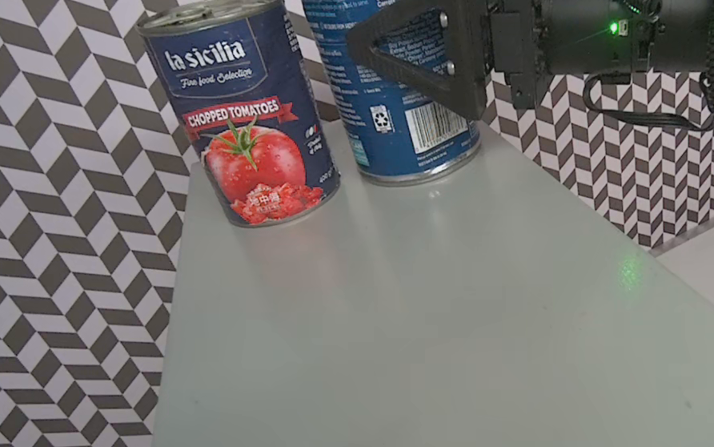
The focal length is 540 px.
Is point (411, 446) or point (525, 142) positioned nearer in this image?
point (411, 446)

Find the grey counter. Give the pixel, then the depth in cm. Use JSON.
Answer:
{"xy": [473, 346], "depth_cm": 20.7}

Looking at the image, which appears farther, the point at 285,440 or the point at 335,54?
the point at 335,54

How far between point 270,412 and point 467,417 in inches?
3.05

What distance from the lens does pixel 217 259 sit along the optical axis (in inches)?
13.14

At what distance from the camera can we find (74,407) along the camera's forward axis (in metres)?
0.65

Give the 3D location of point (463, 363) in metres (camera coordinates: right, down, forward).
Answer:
(0.042, 0.051, 0.202)

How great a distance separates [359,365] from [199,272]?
0.445 ft

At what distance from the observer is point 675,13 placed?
234 mm

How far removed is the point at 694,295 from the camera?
0.19 m

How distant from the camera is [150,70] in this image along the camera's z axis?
1.784 feet

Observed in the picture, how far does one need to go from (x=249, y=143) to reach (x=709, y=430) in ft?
0.87

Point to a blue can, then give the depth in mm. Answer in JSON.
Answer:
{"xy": [405, 140], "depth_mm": 324}

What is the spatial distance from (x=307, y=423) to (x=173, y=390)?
7.0cm

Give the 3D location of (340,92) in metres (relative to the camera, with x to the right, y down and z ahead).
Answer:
(-0.004, -0.070, 0.331)

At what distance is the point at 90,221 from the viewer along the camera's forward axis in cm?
58.3

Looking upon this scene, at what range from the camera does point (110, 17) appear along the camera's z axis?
52.3 cm

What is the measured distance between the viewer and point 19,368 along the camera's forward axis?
619 millimetres

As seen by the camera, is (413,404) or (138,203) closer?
(413,404)
